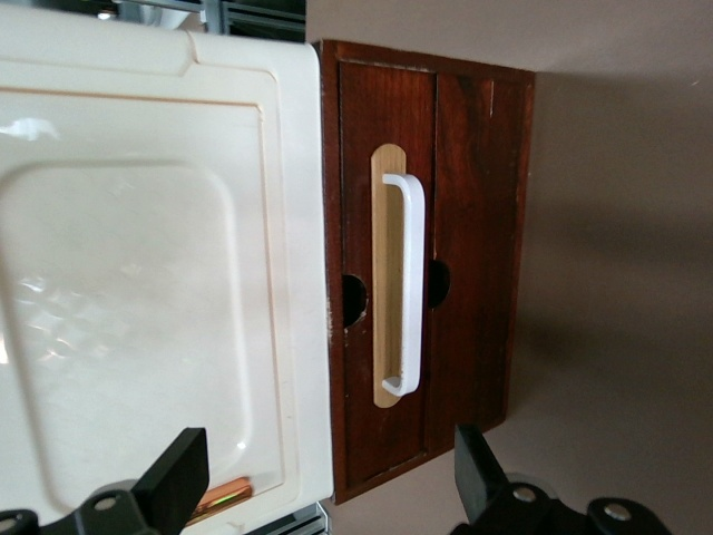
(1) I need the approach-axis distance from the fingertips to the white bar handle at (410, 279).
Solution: Close to 15.0 cm.
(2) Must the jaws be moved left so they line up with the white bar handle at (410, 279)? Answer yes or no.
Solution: no
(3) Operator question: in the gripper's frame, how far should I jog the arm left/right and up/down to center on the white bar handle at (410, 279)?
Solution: Move the gripper 4.9 cm right and 2.4 cm up.
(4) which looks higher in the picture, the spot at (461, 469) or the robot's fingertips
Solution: The robot's fingertips are higher in the picture.
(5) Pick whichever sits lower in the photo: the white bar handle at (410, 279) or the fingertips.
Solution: In the photo, the fingertips appear lower than the white bar handle at (410, 279).
